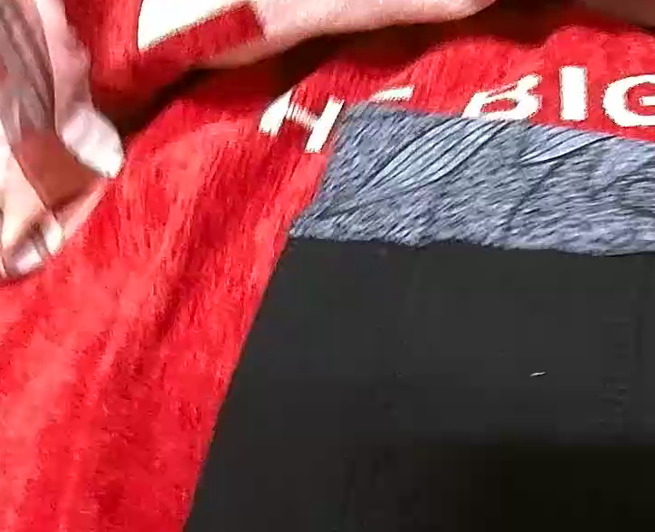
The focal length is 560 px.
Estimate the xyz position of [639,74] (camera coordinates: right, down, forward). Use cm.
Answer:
(11.0, -7.7, 17.7)

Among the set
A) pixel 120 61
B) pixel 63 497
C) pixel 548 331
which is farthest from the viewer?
pixel 120 61

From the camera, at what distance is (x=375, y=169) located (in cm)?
15.9

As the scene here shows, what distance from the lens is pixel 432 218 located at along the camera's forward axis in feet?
0.468

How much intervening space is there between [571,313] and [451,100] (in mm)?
109

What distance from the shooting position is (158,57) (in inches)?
8.80

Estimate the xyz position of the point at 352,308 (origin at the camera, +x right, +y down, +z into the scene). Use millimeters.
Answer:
(6, 10, 139)

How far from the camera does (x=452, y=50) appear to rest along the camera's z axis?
0.213 m

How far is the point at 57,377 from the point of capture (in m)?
0.201

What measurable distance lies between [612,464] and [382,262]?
0.075 m

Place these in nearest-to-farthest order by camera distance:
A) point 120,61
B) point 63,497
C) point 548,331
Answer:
point 548,331
point 63,497
point 120,61

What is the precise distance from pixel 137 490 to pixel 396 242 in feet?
0.351

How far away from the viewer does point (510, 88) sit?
0.627 feet

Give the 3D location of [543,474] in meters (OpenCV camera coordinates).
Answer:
(0.043, 0.042, 0.101)

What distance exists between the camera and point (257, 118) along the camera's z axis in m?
0.218

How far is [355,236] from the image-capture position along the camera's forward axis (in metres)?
0.150

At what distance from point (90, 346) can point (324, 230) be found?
10.8 cm

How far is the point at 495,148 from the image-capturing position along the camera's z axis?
145 millimetres

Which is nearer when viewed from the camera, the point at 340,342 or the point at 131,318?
the point at 340,342

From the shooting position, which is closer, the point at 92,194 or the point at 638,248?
the point at 638,248

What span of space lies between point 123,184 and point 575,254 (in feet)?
0.624

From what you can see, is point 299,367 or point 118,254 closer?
point 299,367

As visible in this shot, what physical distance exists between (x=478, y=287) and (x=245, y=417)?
65 mm
